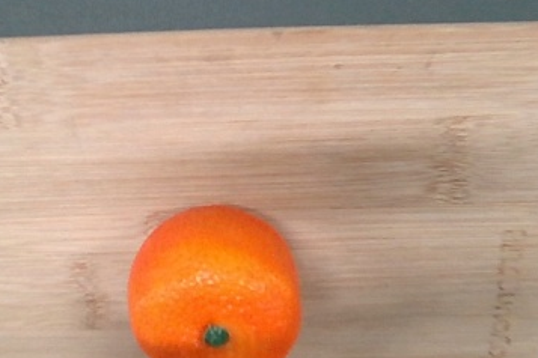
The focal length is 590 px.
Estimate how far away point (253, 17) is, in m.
0.235
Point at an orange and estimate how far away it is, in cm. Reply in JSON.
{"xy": [214, 298], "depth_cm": 20.4}
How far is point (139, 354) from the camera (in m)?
0.274
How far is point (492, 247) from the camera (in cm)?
25.3
